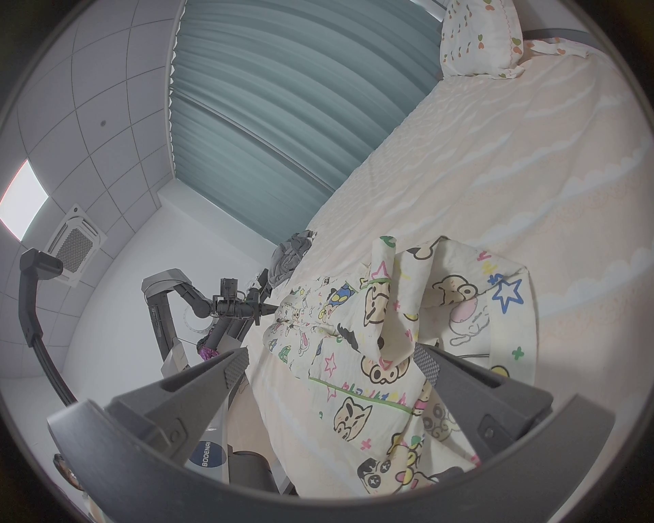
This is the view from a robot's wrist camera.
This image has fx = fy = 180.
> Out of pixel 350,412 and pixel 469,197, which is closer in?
Pixel 350,412
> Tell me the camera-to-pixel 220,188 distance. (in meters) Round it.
2.2 metres
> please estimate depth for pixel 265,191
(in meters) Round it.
2.0 metres
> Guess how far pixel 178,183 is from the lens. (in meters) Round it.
2.4 metres
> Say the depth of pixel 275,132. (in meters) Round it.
1.4 metres
